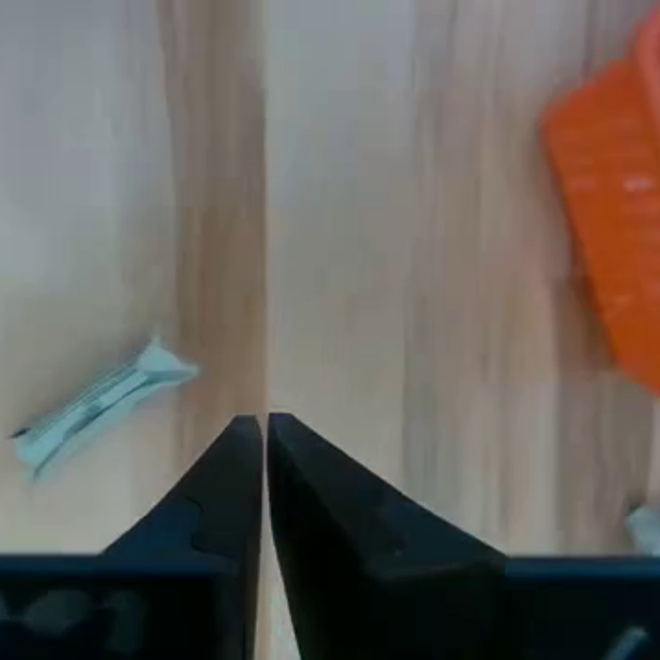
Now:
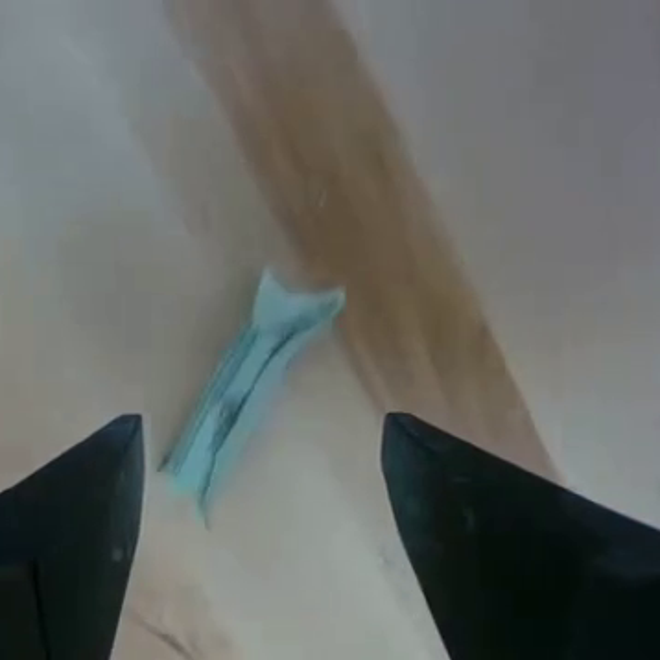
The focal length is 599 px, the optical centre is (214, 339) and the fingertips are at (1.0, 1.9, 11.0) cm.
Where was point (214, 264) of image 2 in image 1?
[128, 314]
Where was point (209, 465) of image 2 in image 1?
[58, 445]
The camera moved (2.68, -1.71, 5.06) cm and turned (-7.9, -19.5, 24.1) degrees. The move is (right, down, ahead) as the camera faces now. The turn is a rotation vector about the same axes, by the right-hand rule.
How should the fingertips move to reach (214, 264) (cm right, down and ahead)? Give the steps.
In image 1: (128, 314)
Lens distortion: small
Corrected for the turn = (128, 314) rotated by (7.9, 19.5, -24.1) degrees = (308, 227)
Shift in x = 308 - 214 = 94 px
Pixels from centre = 308 - 214 = 94 px
Depth = (focal length * move right - pixels from centre * move ahead) / shift = (599 * 2.68 - 94 * 5.06) / 94 = (1605.32 - 475.64) / 94 = 1129.68 / 94 = 12.0 cm
Right of the camera = (x - centre x) * depth / focal length = (214 - 214) * 12.0 / 599 = 0.0 cm
Down from the camera = (y - centre y) * depth / focal length = (264 - 339) * 12.0 / 599 = -1.5 cm
Offset = (right, down, depth) - fingertips = (0.0, -1.5, 12.0) - (1.0, 1.9, 11.0) = (-1.0, -3.4, 1.0) cm
Is that point where the fingertips would close? no
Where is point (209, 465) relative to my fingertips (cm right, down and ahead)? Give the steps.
In image 1: (58, 445)
Lens distortion: small
Corrected for the turn = (58, 445) rotated by (7.9, 19.5, -24.1) degrees = (298, 372)
Shift in y = 372 - 465 = -93 px
Pixels from centre = 372 - 339 = 33 px
Depth = (focal length * move down - pixels from centre * move ahead) / shift = (599 * (-1.71) - 33 * 5.06) / (-93) = (-1024.29 - 166.98) / (-93) = -1191.27 / (-93) = 12.8 cm
Right of the camera = (x - centre x) * depth / focal length = (209 - 214) * 12.8 / 599 = -0.1 cm
Down from the camera = (y - centre y) * depth / focal length = (465 - 339) * 12.8 / 599 = 2.7 cm
Offset = (right, down, depth) - fingertips = (-0.1, 2.7, 12.8) - (1.0, 1.9, 11.0) = (-1.1, 0.8, 1.8) cm
Is that point where the fingertips would close? maybe
